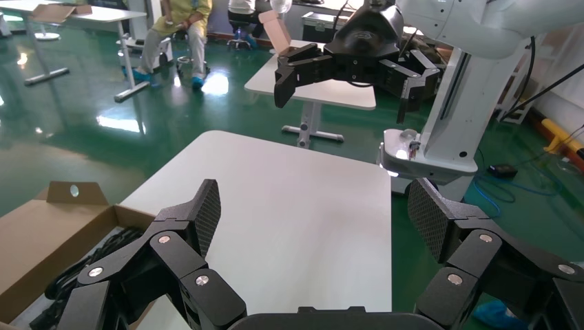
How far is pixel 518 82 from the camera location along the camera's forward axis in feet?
10.91

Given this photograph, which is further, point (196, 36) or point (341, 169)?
point (196, 36)

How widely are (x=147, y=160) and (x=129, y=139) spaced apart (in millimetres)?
391

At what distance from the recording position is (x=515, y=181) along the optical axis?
248.5cm

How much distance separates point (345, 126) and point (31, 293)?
2.82m

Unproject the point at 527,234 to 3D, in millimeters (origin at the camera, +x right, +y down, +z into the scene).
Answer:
(1544, 436, 1953)

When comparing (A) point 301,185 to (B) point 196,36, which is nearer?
(A) point 301,185

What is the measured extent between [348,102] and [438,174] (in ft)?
3.13

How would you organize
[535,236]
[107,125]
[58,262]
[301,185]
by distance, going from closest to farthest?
[58,262] → [301,185] → [535,236] → [107,125]

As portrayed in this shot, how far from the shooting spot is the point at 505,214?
2.12m

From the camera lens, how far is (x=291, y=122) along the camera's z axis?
294.8cm

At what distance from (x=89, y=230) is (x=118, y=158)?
1.92 m

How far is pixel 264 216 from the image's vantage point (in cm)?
67.1

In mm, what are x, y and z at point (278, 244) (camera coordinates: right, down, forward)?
(-28, 153, 606)

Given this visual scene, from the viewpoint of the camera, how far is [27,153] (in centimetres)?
216.1

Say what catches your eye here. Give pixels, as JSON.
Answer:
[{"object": "cable", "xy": [93, 258]}]

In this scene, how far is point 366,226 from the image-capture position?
2.209 feet

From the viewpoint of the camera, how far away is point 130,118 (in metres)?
2.73
